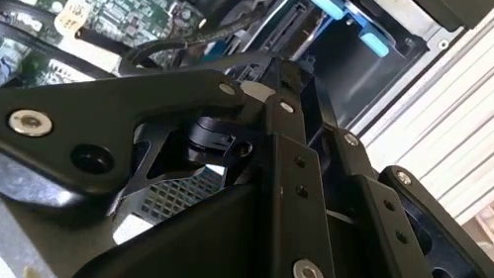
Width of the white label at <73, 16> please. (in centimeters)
1.3
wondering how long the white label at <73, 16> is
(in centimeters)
2.1
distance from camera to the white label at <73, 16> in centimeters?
20.5
